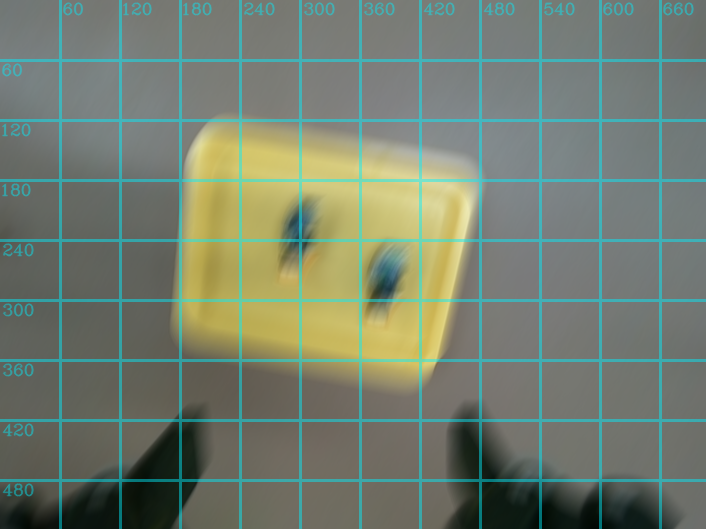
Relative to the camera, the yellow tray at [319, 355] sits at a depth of 0.534 m.
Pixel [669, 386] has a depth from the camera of 0.537 m.
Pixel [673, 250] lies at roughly 0.503 m from the camera.
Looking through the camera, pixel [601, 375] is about 0.541 m away.
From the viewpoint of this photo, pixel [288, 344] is 0.539 m away.
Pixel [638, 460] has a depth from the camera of 0.560 m.
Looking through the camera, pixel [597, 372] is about 0.540 m away.
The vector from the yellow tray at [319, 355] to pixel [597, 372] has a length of 0.354 m.
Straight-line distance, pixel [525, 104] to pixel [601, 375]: 0.352 m.
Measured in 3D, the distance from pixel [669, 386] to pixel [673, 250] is 0.176 m.
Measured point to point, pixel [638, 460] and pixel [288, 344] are 0.488 m apart.
